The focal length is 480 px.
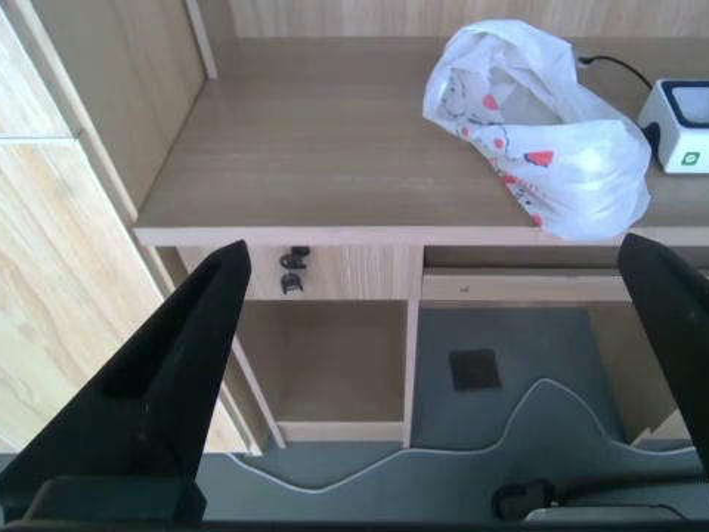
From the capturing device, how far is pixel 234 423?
0.863 metres

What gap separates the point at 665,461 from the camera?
0.968 m

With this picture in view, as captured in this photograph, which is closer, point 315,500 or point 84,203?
point 84,203

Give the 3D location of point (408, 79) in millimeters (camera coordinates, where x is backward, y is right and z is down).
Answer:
(-707, 80, -270)

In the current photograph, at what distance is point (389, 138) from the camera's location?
61.6cm

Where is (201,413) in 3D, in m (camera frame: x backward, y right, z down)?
(-0.100, -0.031, 0.030)

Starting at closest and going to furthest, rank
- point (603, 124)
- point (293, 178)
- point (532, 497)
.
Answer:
point (603, 124), point (293, 178), point (532, 497)

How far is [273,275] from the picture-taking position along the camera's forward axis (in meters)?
0.579

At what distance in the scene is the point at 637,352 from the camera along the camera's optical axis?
969 millimetres

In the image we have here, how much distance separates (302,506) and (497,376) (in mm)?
504

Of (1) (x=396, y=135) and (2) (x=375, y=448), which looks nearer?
(1) (x=396, y=135)

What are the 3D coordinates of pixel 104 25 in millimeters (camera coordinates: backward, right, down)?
(-479, -235, -227)

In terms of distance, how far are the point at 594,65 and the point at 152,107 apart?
634 mm

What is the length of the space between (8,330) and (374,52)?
2.111 ft

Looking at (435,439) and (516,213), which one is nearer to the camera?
(516,213)

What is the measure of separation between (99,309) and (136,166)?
20.5cm

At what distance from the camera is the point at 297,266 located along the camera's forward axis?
0.556 metres

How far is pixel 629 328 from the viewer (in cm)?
100.5

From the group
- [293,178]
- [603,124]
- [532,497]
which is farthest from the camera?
[532,497]

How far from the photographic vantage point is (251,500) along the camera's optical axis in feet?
3.190

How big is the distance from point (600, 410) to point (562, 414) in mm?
90

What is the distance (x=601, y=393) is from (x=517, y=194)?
2.502ft

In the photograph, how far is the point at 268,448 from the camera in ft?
3.380
